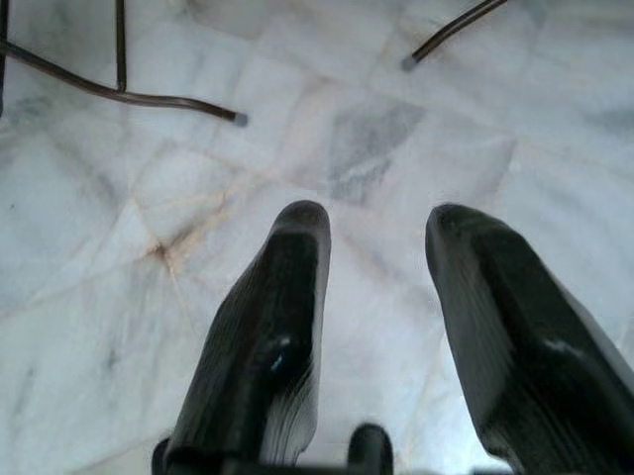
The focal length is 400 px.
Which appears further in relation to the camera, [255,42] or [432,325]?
[255,42]

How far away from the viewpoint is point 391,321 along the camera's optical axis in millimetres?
684

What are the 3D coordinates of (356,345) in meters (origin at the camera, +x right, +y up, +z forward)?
(0.064, -0.191, 0.680)

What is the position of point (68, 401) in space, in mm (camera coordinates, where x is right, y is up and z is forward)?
(-455, -304, 719)

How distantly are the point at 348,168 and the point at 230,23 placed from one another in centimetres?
47.4

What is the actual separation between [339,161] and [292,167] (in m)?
0.095

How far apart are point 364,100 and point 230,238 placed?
0.399m

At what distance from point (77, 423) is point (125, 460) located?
0.115 m

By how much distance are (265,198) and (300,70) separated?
1.006ft

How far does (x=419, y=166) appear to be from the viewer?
2.525 ft

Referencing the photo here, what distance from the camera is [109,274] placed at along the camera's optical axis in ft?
2.584

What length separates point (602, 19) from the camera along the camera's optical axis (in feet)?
2.824

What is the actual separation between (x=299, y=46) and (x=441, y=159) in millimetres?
413

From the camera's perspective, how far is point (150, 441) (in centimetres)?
68.0

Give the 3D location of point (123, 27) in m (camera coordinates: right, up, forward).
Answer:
(-0.392, 0.416, 0.791)

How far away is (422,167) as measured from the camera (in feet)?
2.520

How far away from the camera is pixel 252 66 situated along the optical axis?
34.91 inches

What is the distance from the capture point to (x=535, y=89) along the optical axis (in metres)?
0.826

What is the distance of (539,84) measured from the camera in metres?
0.830

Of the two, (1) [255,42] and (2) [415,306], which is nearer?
(2) [415,306]
